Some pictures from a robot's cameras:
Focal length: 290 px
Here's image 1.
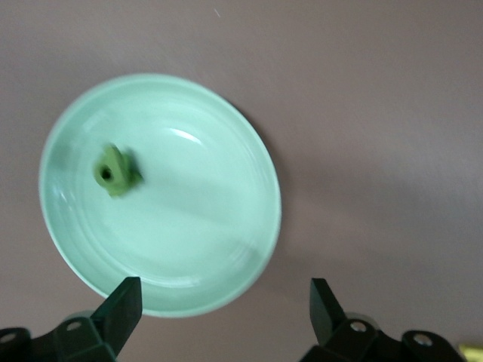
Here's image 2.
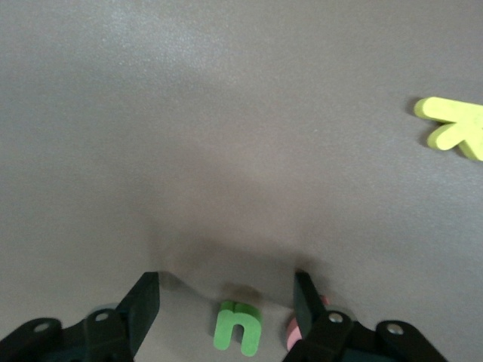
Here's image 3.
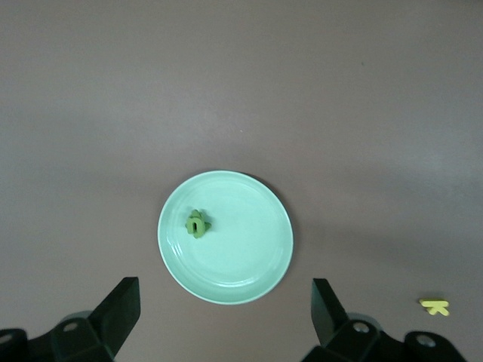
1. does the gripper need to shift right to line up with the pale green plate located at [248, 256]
yes
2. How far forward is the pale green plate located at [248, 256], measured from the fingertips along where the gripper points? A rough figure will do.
0.27 metres
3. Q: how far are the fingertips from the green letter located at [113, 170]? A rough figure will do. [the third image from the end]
0.13 metres
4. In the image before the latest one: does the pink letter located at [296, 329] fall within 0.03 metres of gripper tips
no
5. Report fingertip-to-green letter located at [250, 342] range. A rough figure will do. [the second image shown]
0.03 metres
